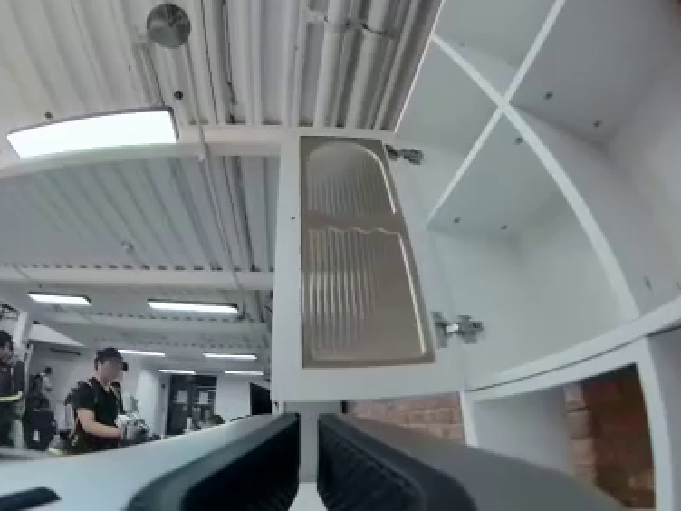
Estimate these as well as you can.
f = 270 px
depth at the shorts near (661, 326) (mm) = no shorts in this image
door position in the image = (359, 281)
